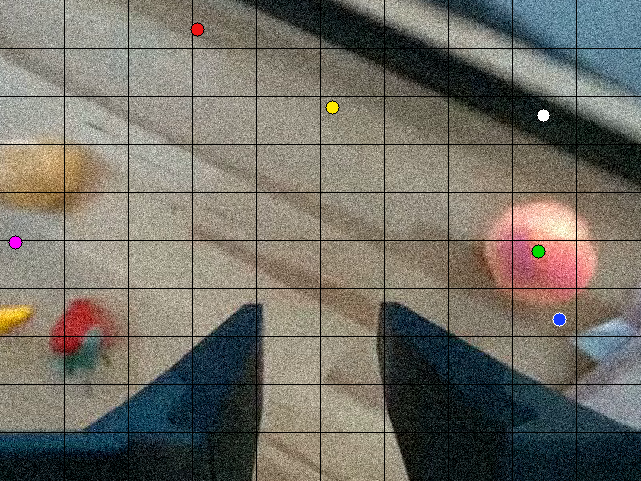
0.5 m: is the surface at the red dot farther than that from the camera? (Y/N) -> N
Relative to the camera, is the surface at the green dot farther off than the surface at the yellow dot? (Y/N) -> N
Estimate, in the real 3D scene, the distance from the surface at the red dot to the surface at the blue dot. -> 0.278 m
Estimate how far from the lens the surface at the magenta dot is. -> 0.315 m
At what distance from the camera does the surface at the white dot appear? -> 0.310 m
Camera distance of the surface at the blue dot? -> 0.307 m
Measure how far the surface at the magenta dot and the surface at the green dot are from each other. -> 0.308 m
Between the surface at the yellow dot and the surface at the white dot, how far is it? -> 0.122 m
